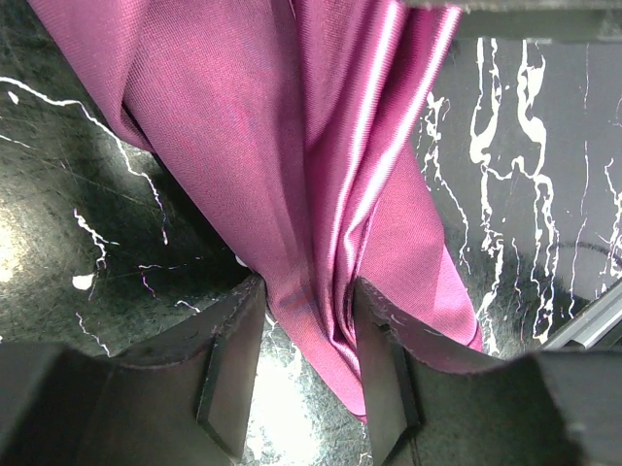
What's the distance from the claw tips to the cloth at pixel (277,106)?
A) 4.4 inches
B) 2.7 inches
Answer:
B) 2.7 inches
